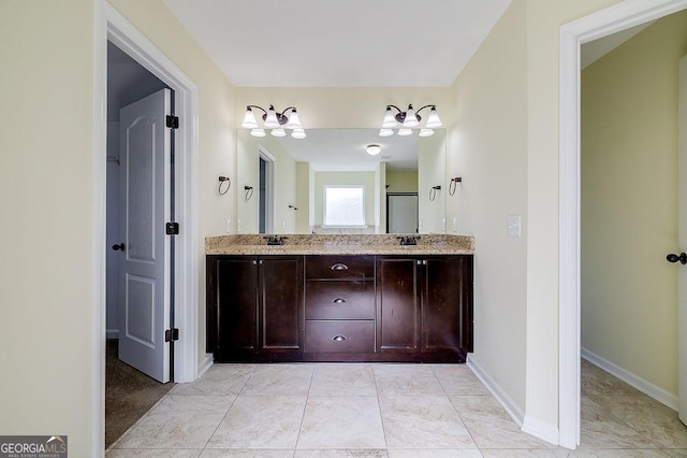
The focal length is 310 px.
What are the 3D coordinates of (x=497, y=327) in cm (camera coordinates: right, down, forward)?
(103, 65, 206)

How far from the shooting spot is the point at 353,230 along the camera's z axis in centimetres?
307

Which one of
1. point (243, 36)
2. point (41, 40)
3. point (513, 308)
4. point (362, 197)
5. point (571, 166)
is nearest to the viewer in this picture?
point (41, 40)

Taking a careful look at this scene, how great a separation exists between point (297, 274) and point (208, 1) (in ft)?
6.22

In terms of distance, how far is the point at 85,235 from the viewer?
51.3 inches

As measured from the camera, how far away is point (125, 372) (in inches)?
92.6

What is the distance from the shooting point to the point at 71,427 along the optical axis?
4.12 ft

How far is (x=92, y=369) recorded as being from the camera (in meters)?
1.32

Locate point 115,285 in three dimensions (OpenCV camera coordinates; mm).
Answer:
(-2340, 578, 3164)

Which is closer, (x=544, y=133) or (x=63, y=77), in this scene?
(x=63, y=77)

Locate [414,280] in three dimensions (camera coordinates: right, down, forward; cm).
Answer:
(57, 41, 247)

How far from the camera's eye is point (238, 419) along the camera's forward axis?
5.89ft

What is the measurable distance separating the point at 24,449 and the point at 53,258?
0.73 meters

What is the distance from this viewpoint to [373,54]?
239cm

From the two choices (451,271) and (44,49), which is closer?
(44,49)

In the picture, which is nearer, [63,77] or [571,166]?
[63,77]

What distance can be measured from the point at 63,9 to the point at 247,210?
75.2 inches

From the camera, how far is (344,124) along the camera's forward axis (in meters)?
2.96

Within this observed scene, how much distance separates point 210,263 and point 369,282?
4.17ft

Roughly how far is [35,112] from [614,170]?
3.42 m

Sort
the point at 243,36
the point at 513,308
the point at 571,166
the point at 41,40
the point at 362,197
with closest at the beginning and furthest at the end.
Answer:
the point at 41,40 < the point at 571,166 < the point at 513,308 < the point at 243,36 < the point at 362,197

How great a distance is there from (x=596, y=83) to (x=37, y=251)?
3.71 m

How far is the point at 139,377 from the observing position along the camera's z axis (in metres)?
2.29
